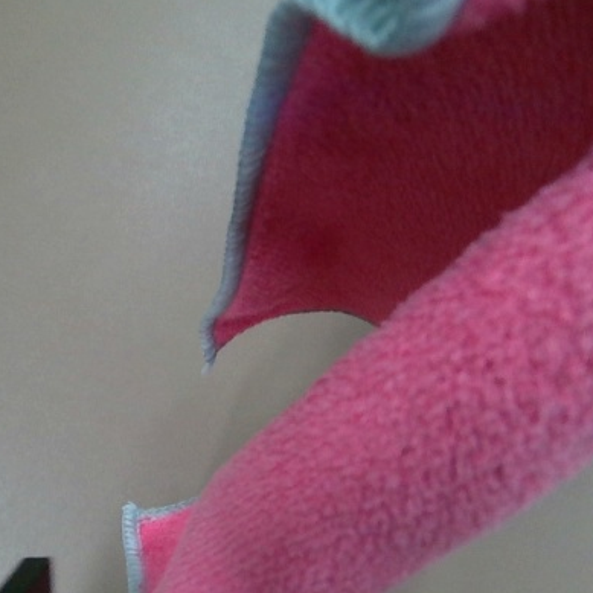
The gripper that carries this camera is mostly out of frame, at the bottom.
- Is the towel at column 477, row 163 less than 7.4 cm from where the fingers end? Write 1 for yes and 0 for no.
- 0
